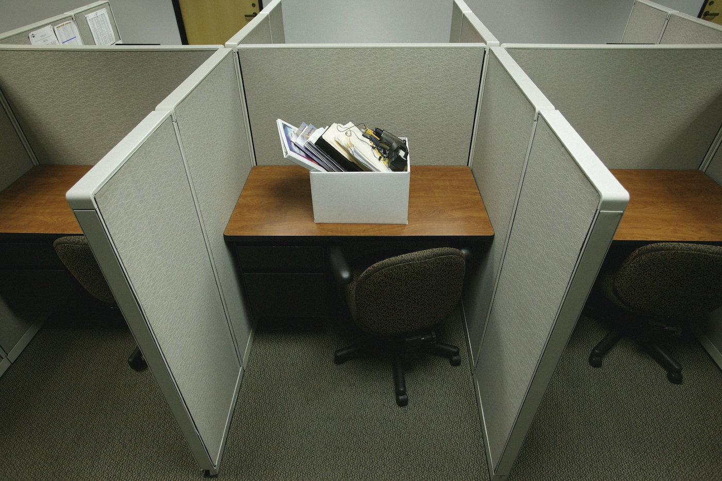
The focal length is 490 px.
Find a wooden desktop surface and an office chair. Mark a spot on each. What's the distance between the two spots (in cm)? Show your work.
Wooden desktop surface: at (294, 206), depth ≈ 236.2 cm
Office chair: at (400, 303), depth ≈ 196.0 cm
Offset across the image ≈ 63.9 cm
Depth offset = 236.2 - 196.0 = 40.2 cm
Total distance = √(offset across the image² + depth offset²) = √(63.9² + 40.2²) = 75.5 cm
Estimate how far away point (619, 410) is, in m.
2.375
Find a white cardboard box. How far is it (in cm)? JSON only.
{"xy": [361, 196], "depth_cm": 214.3}
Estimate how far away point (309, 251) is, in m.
2.253
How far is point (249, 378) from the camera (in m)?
2.539
